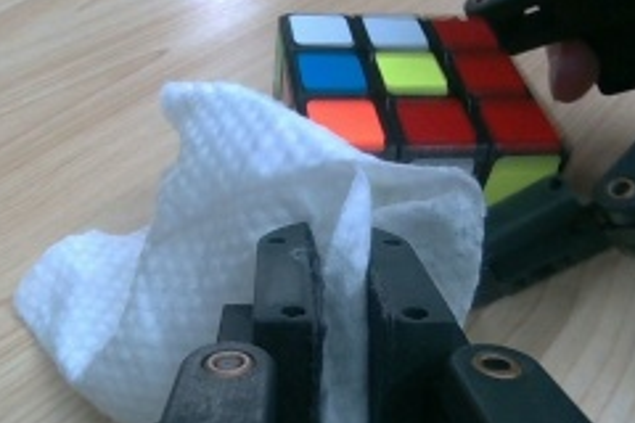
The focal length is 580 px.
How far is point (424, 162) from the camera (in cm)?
11.5
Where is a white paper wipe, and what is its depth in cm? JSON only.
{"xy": [149, 315], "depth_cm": 10.9}
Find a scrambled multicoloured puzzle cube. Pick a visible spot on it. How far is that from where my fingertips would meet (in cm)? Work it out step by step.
Where the fingertips would meet: pixel (324, 295), depth: about 11.4 cm
Scrambled multicoloured puzzle cube: pixel (406, 80), depth: about 12.8 cm
Ahead = object depth - fingertip depth = 12.8 - 11.4 = 1.4 cm
Right of the fingertips: about 1.9 cm
Down from the fingertips: about -4.7 cm
Distance = sqrt(ahead^2 + right^2 + down^2) = sqrt(1.4^2 + 1.9^2 + (-4.7)^2) = 5.3 cm
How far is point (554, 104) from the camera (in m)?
0.227
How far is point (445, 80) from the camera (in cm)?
13.0
